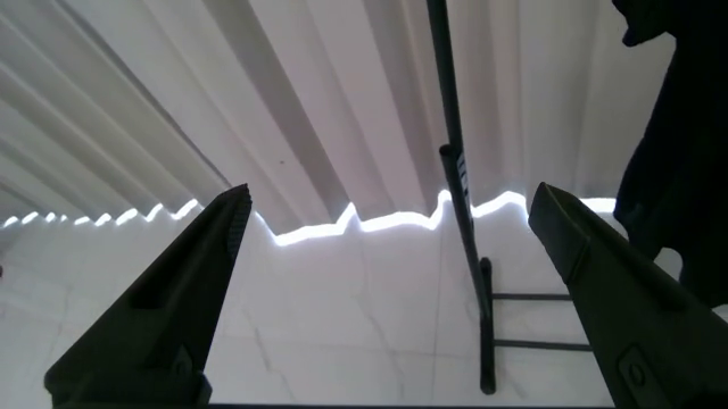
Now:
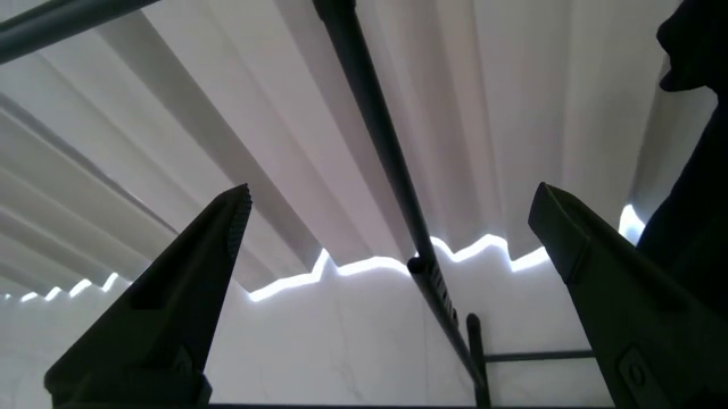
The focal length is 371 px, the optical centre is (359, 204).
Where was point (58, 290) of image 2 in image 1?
[107, 216]
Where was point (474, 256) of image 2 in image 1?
[493, 212]
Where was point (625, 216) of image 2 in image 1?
hidden
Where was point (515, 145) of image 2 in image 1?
[542, 93]
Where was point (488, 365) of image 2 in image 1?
[495, 302]
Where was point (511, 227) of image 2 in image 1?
[531, 179]
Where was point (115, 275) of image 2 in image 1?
[160, 206]
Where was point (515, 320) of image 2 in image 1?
[526, 266]
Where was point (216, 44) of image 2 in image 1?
out of view
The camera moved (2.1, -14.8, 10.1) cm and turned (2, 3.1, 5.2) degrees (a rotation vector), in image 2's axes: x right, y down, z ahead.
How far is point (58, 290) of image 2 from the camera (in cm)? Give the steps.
Same point in image 1: (107, 216)
Lens distortion: small
Corrected for the turn = (107, 216) rotated by (-2, -3.1, -5.2) degrees = (79, 254)
Shift in y = 254 - 290 = -36 px
Pixels from centre = 254 - 204 = 50 px
Depth = (focal length * move down - pixels from centre * move ahead) / shift = (371 * (-14.8) - 50 * 10.1) / (-36) = (-5490.8 - 505) / (-36) = -5995.8 / (-36) = 166.6 cm
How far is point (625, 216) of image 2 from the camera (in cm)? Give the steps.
Same point in image 1: hidden, so can't triangulate
Estimated depth ≈ 104.0 cm
